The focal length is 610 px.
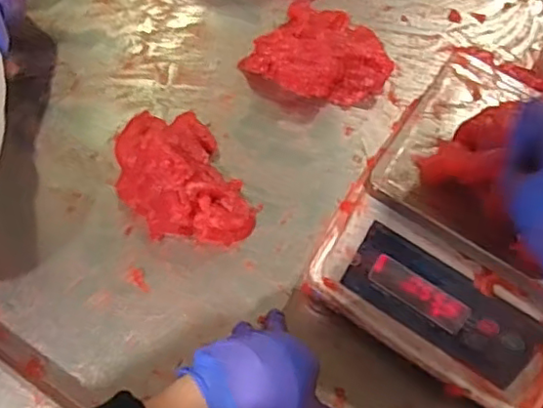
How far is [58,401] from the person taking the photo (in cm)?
53.9

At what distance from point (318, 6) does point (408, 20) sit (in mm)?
113

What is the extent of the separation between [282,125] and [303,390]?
12.90 inches

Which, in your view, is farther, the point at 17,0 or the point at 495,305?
the point at 17,0

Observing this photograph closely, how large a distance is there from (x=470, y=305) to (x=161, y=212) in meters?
0.290

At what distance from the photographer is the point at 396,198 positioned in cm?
47.9

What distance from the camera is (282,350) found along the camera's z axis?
44.4 centimetres

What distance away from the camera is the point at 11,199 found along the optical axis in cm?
63.6

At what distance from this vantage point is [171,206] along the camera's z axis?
58.2 cm

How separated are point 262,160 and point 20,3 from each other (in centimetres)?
29.7

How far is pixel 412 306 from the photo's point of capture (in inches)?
20.68

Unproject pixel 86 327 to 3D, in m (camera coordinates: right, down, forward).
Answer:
(-0.169, 0.112, 0.576)

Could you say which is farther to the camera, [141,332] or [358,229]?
[141,332]

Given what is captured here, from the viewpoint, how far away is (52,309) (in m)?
0.585

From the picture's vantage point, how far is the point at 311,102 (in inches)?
27.27

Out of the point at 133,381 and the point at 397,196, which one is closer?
the point at 397,196

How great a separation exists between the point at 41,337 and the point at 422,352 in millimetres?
340

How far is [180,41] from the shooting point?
2.394ft

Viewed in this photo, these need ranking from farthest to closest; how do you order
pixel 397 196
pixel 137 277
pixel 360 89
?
pixel 360 89 > pixel 137 277 > pixel 397 196

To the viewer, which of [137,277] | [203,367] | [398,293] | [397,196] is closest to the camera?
[203,367]

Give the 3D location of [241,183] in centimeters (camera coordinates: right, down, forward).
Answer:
(-3.0, -2.2, 63.6)

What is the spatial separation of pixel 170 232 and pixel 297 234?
12.8 cm

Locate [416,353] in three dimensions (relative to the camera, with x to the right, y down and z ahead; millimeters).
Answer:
(126, 130, 535)
